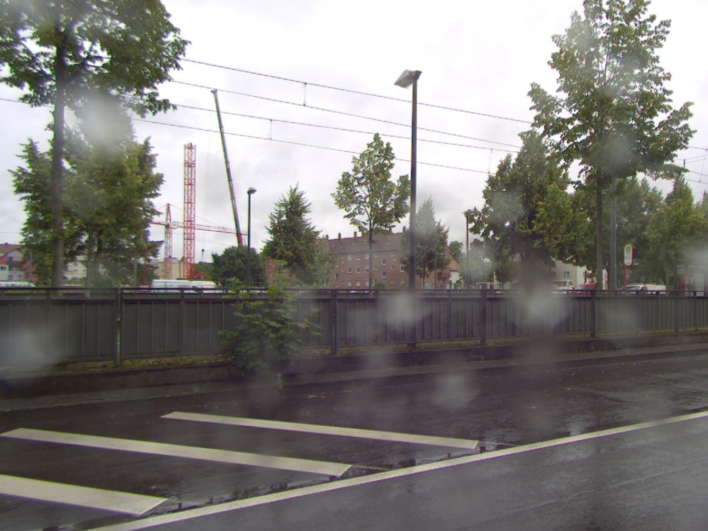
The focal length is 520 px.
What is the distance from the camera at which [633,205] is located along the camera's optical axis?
136 feet

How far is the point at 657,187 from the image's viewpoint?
43.1 meters

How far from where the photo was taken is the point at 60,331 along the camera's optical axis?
21.2ft

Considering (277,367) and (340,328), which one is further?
(340,328)

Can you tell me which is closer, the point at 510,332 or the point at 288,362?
the point at 288,362

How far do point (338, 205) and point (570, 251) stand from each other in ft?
88.2

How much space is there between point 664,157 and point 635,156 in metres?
0.77

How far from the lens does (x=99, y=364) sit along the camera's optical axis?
687 cm

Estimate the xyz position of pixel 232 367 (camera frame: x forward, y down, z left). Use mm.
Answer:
(7085, 1308, 1599)

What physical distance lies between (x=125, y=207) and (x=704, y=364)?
57.7 ft

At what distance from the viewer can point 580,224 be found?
40.2 meters

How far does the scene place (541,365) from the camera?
28.5ft

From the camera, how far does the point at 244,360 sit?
23.3 feet

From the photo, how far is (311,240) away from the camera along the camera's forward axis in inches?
1285

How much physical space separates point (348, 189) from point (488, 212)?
1992 cm

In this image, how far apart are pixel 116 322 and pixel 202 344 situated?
41.5 inches

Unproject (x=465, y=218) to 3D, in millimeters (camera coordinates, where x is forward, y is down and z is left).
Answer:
(41857, -3713, -9187)

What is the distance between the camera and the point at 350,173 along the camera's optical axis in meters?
22.0

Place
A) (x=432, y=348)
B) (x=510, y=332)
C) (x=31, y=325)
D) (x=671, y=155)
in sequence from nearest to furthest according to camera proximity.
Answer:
(x=31, y=325), (x=432, y=348), (x=510, y=332), (x=671, y=155)

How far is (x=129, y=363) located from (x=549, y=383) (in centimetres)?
717

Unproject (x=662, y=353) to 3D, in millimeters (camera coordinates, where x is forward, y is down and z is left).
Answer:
(10179, 1764, -6408)

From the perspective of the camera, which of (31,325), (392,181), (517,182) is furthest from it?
(517,182)

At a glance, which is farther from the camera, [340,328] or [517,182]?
[517,182]
